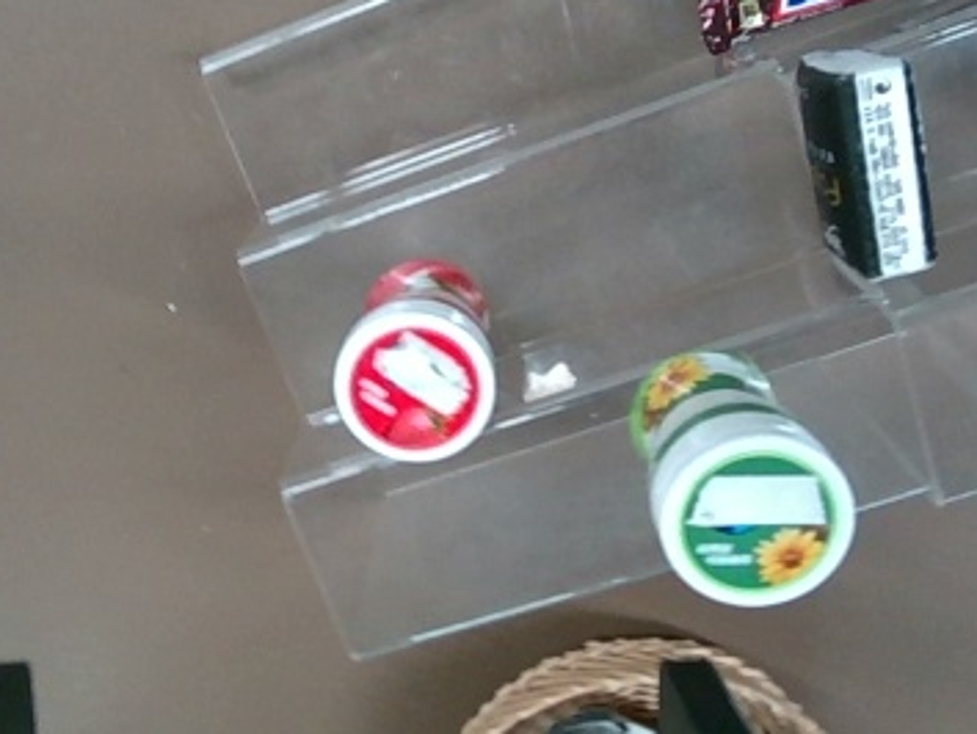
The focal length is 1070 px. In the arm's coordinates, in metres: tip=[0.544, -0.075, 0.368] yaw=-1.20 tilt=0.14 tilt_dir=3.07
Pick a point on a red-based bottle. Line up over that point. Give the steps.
Red-based bottle: at (418, 379)
Where the gripper would land: (431, 300)
Offset right in the picture: about -0.004 m
Offset up in the picture: about -0.025 m
Picture right, in the arm's axes = (cos(yaw), sin(yaw)) = (cos(-1.20), sin(-1.20)) = (0.362, -0.932)
Picture up, in the arm's axes = (-sin(yaw), cos(yaw)) = (0.932, 0.362)
Move = offset right * picture right + offset up * picture up = -0.004 * (0.362, -0.932) + (-0.025) * (0.932, 0.362) = (-0.025, -0.005) m
Goal = tip + move = (0.544, -0.075) + (-0.025, -0.005) = (0.519, -0.080) m
Distance to move = sqrt((-0.025)^2 + (-0.005)^2) = 0.025 m
Lined up already (within 0.02 m)? 0.025 >= 0.02, so no
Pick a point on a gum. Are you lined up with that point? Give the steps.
Gum: at (749, 498)
Where the gripper would land: (431, 300)
Offset right in the picture: about 0.093 m
Offset up in the picture: about -0.039 m
Picture right, in the arm's axes = (cos(yaw), sin(yaw)) = (cos(-1.20), sin(-1.20)) = (0.362, -0.932)
Picture up, in the arm's axes = (-sin(yaw), cos(yaw)) = (0.932, 0.362)
Move = offset right * picture right + offset up * picture up = 0.093 * (0.362, -0.932) + (-0.039) * (0.932, 0.362) = (-0.003, -0.101) m
Goal = tip + move = (0.544, -0.075) + (-0.003, -0.101) = (0.541, -0.176) m
Distance to move = sqrt((-0.003)^2 + (-0.101)^2) = 0.101 m
Lined up (within 0.02 m)? 0.101 >= 0.02, so no
